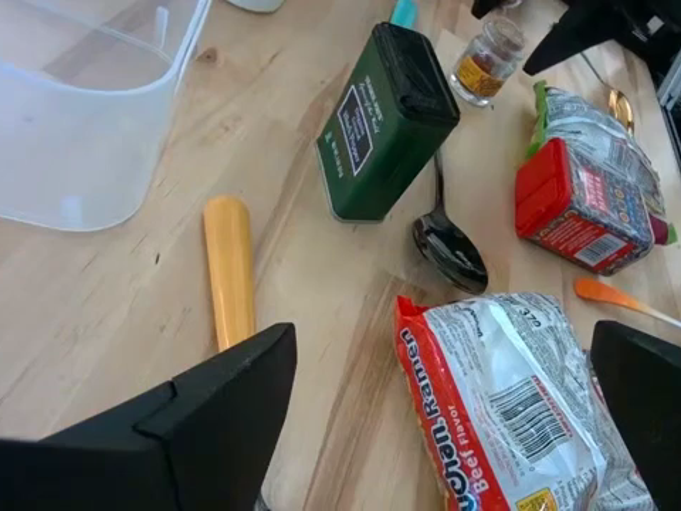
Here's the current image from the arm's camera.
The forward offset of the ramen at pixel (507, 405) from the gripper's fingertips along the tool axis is 6.1 centimeters.
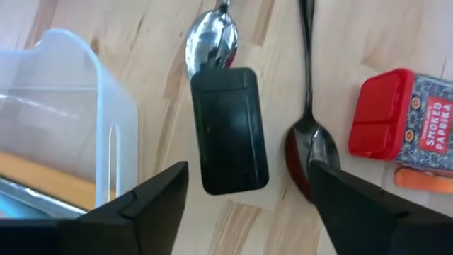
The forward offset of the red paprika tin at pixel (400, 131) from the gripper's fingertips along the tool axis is 4.4 centimeters.
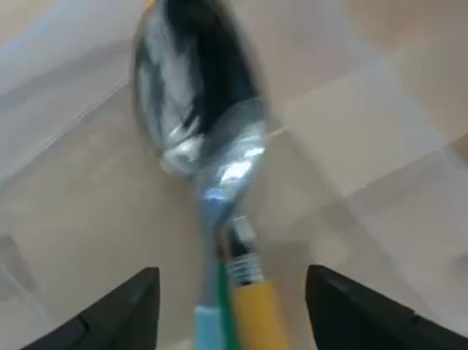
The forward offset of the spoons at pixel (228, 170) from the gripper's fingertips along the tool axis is 2.3 centimeters.
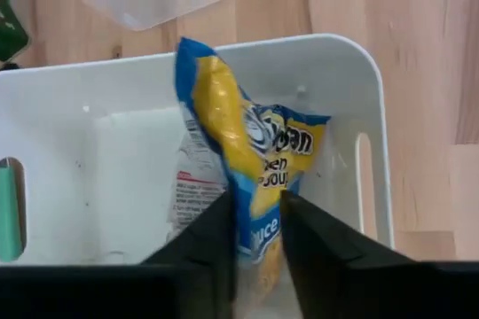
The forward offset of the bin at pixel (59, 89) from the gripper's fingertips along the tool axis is 6.7 centimeters.
